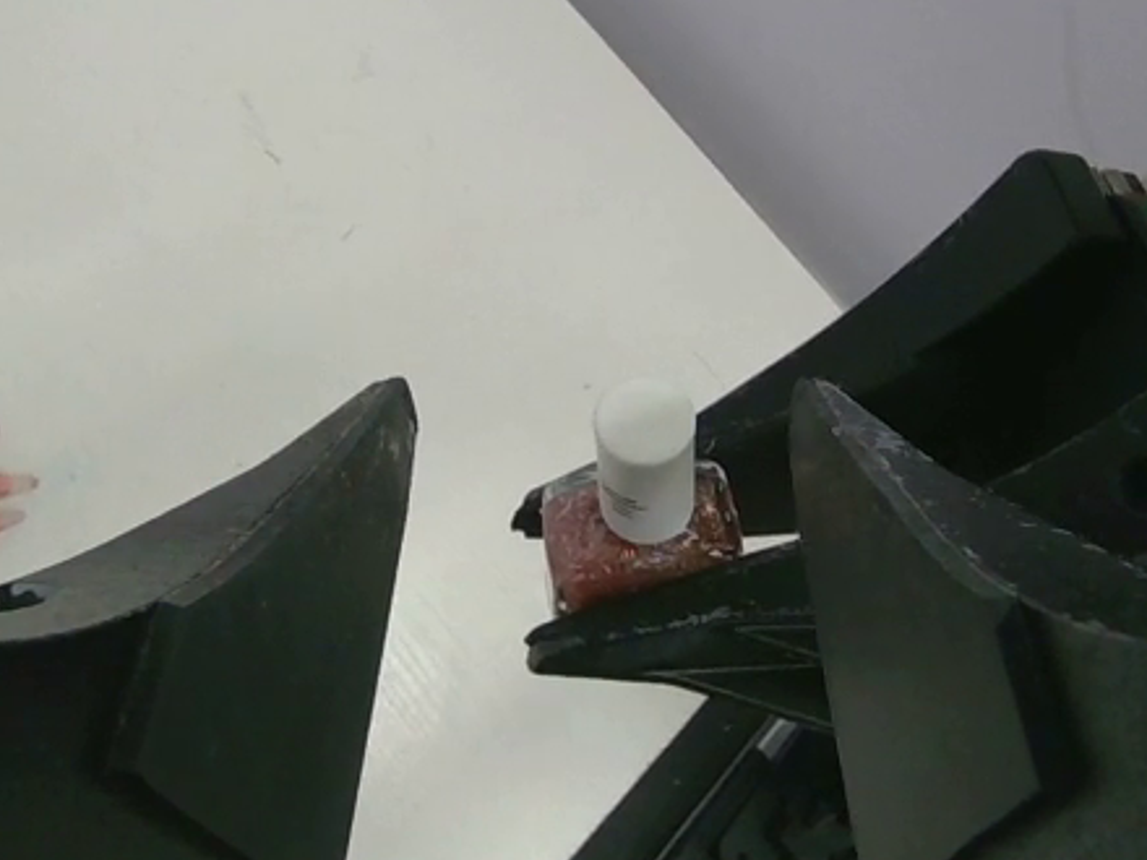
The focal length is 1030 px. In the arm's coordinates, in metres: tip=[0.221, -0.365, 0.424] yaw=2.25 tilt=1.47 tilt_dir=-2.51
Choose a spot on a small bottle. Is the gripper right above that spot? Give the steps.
Small bottle: at (634, 522)
Spot straight below the gripper: (257, 767)
Offset right in the image ≈ 0.017 m
Offset up in the image ≈ -0.007 m, after correcting for the viewing angle (in raw pixels, the point is above the landing spot)
Image right, in the arm's axes = (cos(yaw), sin(yaw)) = (cos(2.25), sin(2.25)) = (-0.628, 0.778)
Image up, in the arm's axes = (-sin(yaw), cos(yaw)) = (-0.778, -0.628)
Move = offset right × image right + offset up × image up = 0.017 × (-0.628, 0.778) + (-0.007) × (-0.778, -0.628) = (-0.005, 0.018) m
Target = tip + move = (0.221, -0.365) + (-0.005, 0.018) = (0.216, -0.347) m
Distance to move = √((-0.005)² + 0.018²) = 0.019 m
Lined up (within 0.02 m)? 0.019 < 0.02, so yes
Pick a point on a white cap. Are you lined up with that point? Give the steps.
White cap: at (645, 418)
Spot straight below the gripper: (257, 767)
Offset right in the image ≈ 0.011 m
Offset up in the image ≈ 0.003 m
Image right, in the arm's axes = (cos(yaw), sin(yaw)) = (cos(2.25), sin(2.25)) = (-0.628, 0.778)
Image up, in the arm's axes = (-sin(yaw), cos(yaw)) = (-0.778, -0.628)
Move = offset right × image right + offset up × image up = 0.011 × (-0.628, 0.778) + 0.003 × (-0.778, -0.628) = (-0.009, 0.007) m
Target = tip + move = (0.221, -0.365) + (-0.009, 0.007) = (0.212, -0.358) m
Distance to move = √((-0.009)² + 0.007²) = 0.011 m
Lined up (within 0.02 m)? 0.011 < 0.02, so yes
